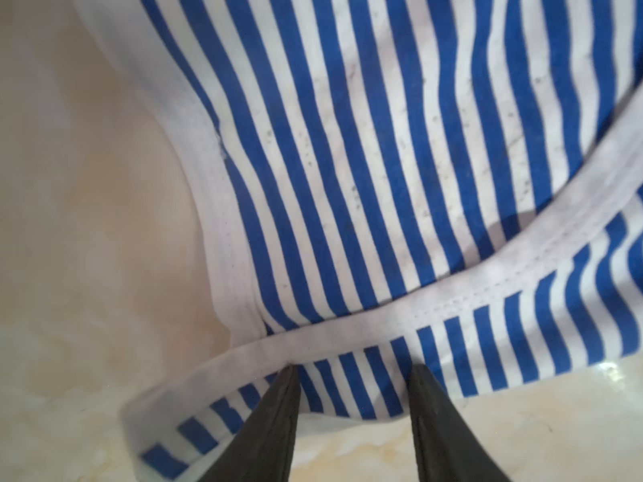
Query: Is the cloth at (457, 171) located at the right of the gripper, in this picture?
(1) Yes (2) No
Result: (1) Yes
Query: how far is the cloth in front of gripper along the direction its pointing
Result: 0.5 inches
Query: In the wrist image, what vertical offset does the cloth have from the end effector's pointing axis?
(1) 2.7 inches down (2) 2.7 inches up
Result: (2) 2.7 inches up
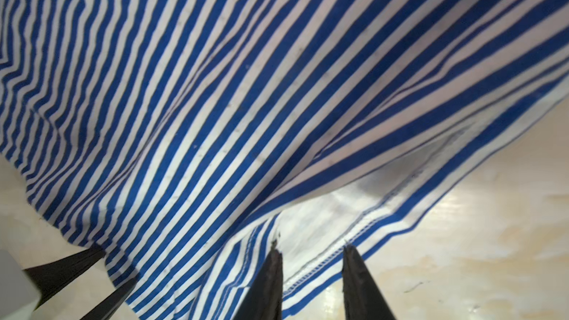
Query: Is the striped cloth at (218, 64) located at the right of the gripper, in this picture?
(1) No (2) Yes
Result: (1) No
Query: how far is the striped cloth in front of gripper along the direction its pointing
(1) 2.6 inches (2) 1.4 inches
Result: (1) 2.6 inches
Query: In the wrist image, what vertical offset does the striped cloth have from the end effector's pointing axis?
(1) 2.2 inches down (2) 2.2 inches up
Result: (2) 2.2 inches up
